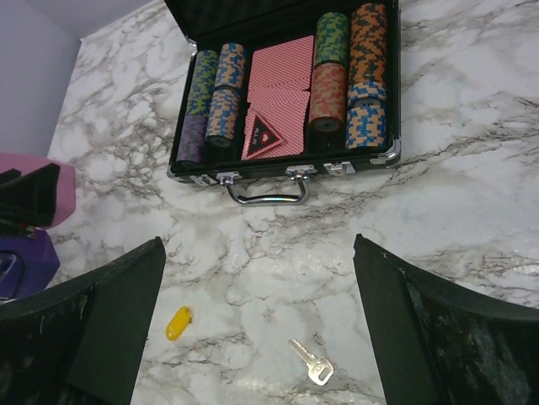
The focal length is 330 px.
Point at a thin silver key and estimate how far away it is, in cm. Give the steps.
Pixel: (318, 366)
Edges: (289, 340), (329, 379)
Size in pixels = sqrt((329 - 289)^2 + (379 - 340)^2) = 56 px
Physical size ≈ 5.3 cm
Depth = focal length * physical size / size in pixels = 330 * 5.3 / 56 = 31.2 cm
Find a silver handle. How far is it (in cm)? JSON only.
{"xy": [300, 176], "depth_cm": 35.8}
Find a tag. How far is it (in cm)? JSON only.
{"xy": [264, 138], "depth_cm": 40.6}
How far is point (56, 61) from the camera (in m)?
0.77
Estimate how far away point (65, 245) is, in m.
0.58
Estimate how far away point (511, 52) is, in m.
0.33
